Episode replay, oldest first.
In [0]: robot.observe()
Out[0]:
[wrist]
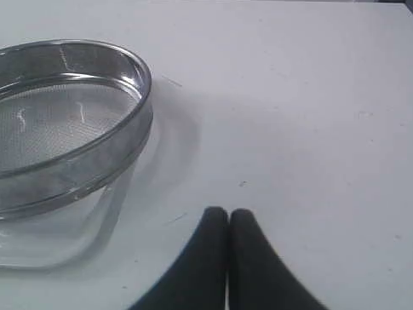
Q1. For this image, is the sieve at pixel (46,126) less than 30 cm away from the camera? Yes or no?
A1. No

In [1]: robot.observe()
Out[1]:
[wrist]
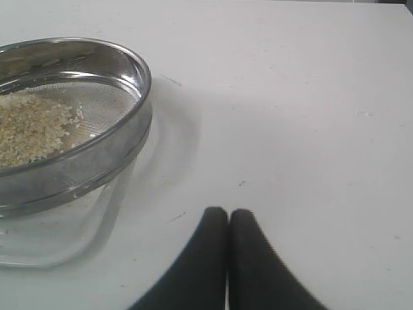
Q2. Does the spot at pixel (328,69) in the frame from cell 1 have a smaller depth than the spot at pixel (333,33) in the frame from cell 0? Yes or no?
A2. Yes

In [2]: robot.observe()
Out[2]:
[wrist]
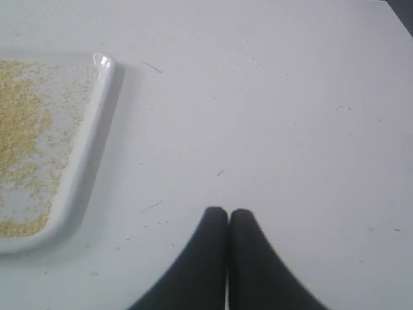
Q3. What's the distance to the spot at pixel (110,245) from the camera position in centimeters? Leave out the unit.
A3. 28.6

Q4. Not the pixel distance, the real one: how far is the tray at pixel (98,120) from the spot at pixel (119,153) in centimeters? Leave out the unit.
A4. 4.7

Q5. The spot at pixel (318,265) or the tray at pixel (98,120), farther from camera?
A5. tray at pixel (98,120)

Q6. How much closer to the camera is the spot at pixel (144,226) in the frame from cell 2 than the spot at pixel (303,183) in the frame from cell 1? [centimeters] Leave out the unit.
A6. 6.6

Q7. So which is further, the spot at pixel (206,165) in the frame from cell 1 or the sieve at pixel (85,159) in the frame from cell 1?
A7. spot at pixel (206,165) in the frame from cell 1

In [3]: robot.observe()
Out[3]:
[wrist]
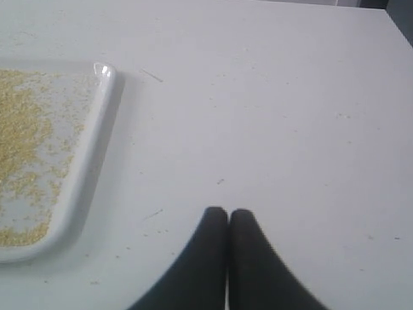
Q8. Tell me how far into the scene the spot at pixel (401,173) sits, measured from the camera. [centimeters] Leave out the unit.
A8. 35.5

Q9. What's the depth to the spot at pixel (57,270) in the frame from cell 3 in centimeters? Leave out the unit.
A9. 27.7

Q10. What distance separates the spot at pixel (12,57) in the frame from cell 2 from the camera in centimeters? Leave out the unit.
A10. 45.7

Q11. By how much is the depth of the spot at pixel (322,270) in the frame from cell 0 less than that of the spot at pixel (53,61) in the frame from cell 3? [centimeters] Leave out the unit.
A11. 17.5

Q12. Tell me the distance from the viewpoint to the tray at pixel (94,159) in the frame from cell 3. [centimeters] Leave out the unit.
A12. 35.5

